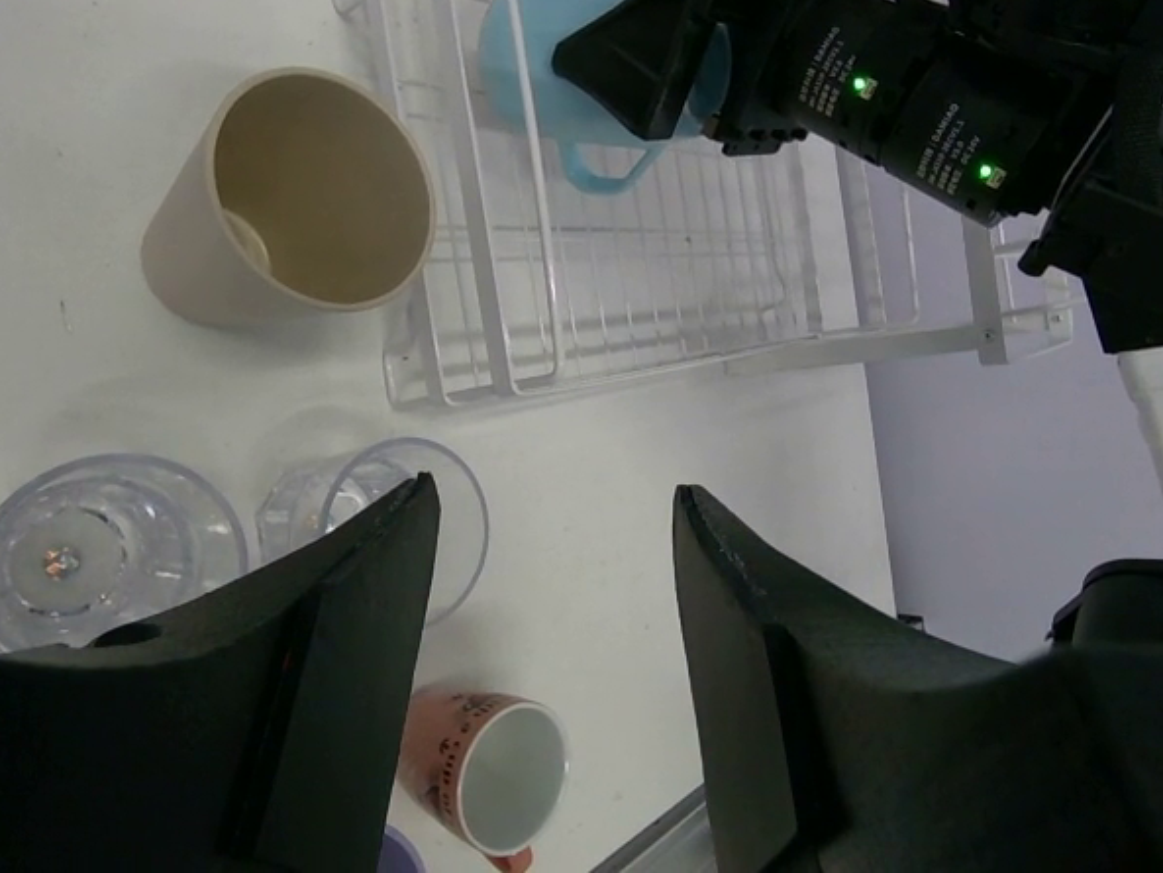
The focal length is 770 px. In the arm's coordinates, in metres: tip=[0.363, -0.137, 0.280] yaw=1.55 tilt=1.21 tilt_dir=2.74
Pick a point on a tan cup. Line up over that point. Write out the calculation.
Tan cup: pixel (297, 214)
Spot straight below the gripper: (151, 517)
Offset right in the image ≈ 0.034 m
Offset up in the image ≈ 0.139 m
Image right, in the arm's axes = (cos(yaw), sin(yaw)) = (cos(1.55), sin(1.55)) = (0.021, 1.000)
Image up, in the arm's axes = (-sin(yaw), cos(yaw)) = (-1.000, 0.021)
Move = offset right × image right + offset up × image up = 0.034 × (0.021, 1.000) + 0.139 × (-1.000, 0.021) = (-0.138, 0.037) m
New position = tip + move = (0.363, -0.137) + (-0.138, 0.037) = (0.225, -0.100) m
Distance to move = √((-0.138)² + 0.037²) = 0.143 m
Already lined up (within 0.02 m)? 0.143 ≥ 0.02, so no
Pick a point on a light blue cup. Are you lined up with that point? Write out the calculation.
Light blue cup: pixel (557, 0)
Spot straight below the gripper: (151, 517)
Offset right in the image ≈ 0.108 m
Offset up in the image ≈ 0.239 m
Image right, in the arm's axes = (cos(yaw), sin(yaw)) = (cos(1.55), sin(1.55)) = (0.021, 1.000)
Image up, in the arm's axes = (-sin(yaw), cos(yaw)) = (-1.000, 0.021)
Move = offset right × image right + offset up × image up = 0.108 × (0.021, 1.000) + 0.239 × (-1.000, 0.021) = (-0.237, 0.113) m
New position = tip + move = (0.363, -0.137) + (-0.237, 0.113) = (0.126, -0.024) m
Distance to move = √((-0.237)² + 0.113²) = 0.263 m
Lined up (within 0.02 m)? 0.263 ≥ 0.02, so no
